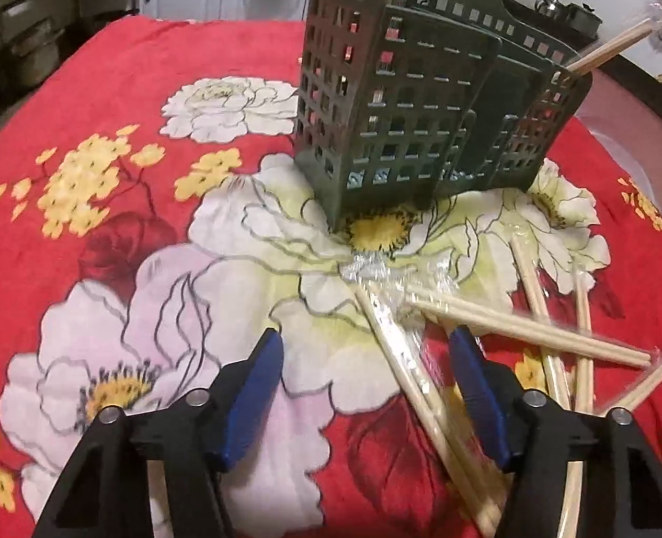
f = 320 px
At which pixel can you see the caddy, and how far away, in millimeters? (414, 108), 123 millimeters
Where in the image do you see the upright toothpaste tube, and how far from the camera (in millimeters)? This photo doesn't show any upright toothpaste tube.
